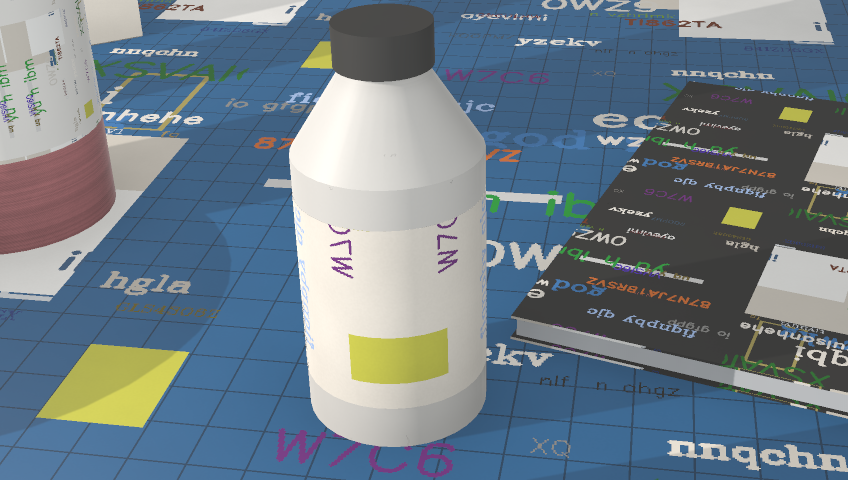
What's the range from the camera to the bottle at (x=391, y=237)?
343 mm

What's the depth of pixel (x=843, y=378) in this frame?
388 mm

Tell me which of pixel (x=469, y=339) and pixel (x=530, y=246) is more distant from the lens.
pixel (x=530, y=246)

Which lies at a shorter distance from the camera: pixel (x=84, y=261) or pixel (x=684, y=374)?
pixel (x=684, y=374)

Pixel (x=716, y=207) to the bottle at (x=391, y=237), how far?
200 mm

